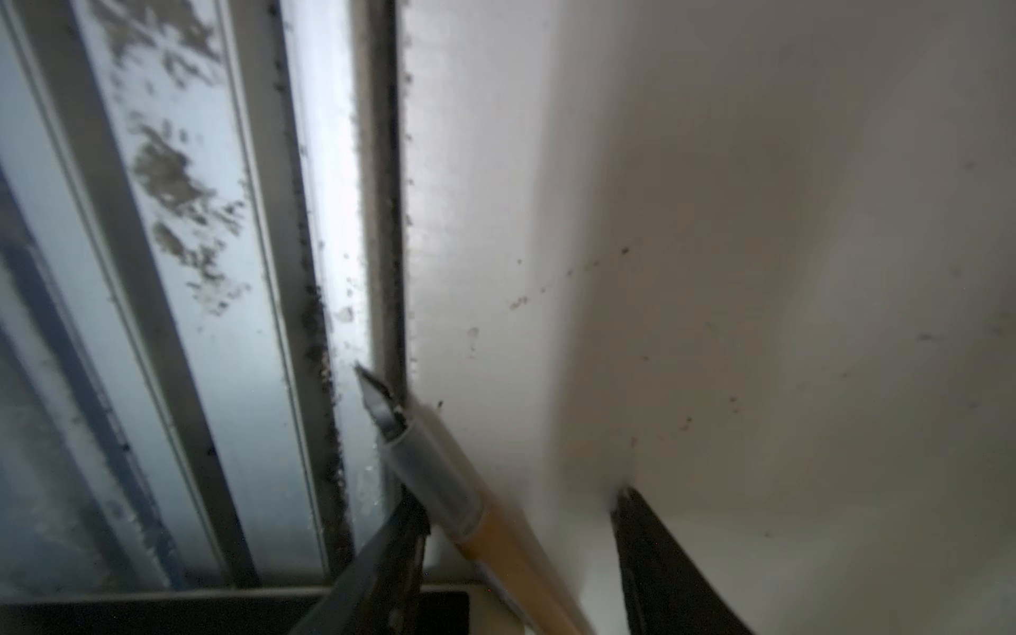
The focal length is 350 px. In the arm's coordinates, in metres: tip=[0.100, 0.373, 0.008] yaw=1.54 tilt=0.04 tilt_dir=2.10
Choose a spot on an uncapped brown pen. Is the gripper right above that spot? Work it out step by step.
Uncapped brown pen: at (439, 472)
Going straight down, the gripper lands at: (516, 505)
Error right in the picture ≈ -0.017 m
Error up in the picture ≈ 0.020 m
Picture right, in the arm's axes = (cos(yaw), sin(yaw)) = (cos(1.54), sin(1.54)) = (0.031, 1.000)
Picture up, in the arm's axes = (-sin(yaw), cos(yaw)) = (-1.000, 0.031)
Move = error right × picture right + error up × picture up = -0.017 × (0.031, 1.000) + 0.020 × (-1.000, 0.031) = (-0.021, -0.016) m
Goal = tip + move = (0.100, 0.373) + (-0.021, -0.016) = (0.079, 0.357) m
Length of the move = √((-0.021)² + (-0.016)²) = 0.026 m
Lined up (within 0.02 m)? 0.026 ≥ 0.02, so no
